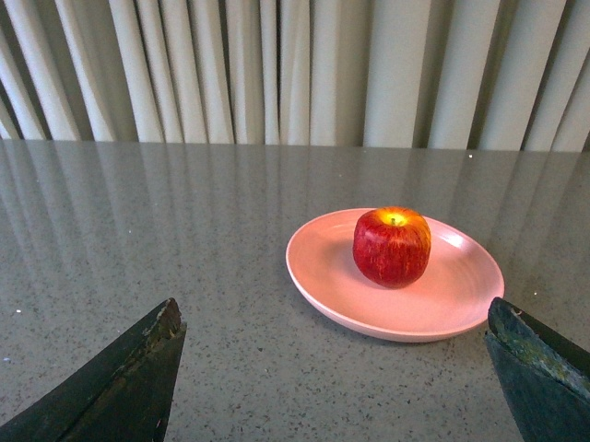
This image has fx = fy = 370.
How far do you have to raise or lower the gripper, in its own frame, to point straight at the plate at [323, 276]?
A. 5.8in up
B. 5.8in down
B

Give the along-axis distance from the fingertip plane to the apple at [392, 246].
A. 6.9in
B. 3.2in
A

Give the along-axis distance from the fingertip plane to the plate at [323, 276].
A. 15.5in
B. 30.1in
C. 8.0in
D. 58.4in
C

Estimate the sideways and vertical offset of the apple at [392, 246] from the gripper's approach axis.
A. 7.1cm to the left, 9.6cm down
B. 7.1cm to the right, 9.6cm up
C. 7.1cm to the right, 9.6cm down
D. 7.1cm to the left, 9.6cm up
C

